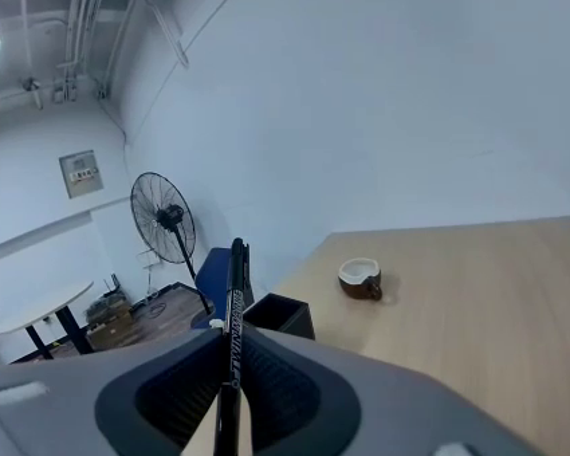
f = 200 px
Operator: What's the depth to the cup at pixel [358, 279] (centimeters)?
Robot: 50.8 centimeters
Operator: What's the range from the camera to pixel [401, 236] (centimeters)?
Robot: 77.4 centimeters
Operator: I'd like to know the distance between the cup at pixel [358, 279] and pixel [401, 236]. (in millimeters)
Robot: 389 millimeters
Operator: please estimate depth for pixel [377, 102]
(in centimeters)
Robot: 73.6 centimeters
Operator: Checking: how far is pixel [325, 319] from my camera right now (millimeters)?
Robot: 466 millimeters
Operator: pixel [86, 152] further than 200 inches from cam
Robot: Nope
